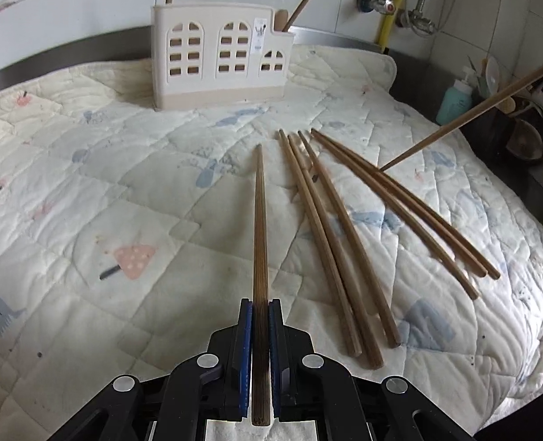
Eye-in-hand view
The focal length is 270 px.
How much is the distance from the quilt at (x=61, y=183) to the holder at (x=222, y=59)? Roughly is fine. ~9 in
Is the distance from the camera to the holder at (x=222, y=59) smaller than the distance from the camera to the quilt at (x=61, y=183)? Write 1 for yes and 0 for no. 0
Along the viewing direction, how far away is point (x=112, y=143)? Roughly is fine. ~10 in
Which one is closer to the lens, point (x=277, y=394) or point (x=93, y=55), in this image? point (x=277, y=394)
